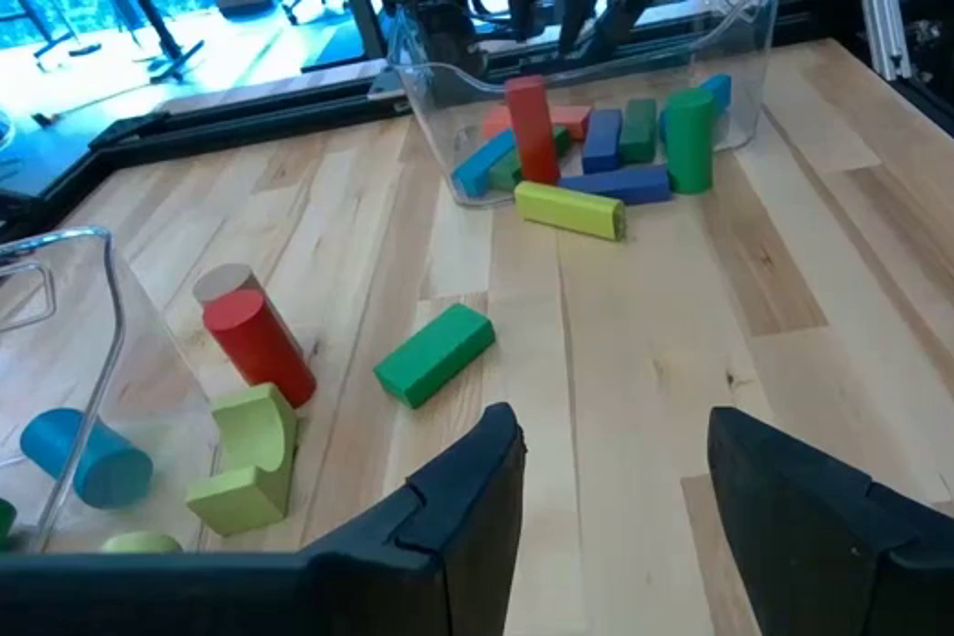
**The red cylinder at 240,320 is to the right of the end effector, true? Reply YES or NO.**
NO

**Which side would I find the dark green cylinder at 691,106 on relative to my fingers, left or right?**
right

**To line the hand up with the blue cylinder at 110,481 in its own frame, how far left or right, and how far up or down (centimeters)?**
left 21.7, down 9.9

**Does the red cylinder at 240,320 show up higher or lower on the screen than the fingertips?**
higher

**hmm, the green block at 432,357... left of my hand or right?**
left

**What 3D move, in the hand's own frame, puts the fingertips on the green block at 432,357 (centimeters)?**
left 7.7, down 5.9, forward 18.4

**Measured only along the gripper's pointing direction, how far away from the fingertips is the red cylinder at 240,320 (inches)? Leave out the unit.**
6.5

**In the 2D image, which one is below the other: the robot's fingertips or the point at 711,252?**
the robot's fingertips

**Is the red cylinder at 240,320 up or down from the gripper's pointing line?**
down

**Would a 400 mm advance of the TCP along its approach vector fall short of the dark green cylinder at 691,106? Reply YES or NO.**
NO

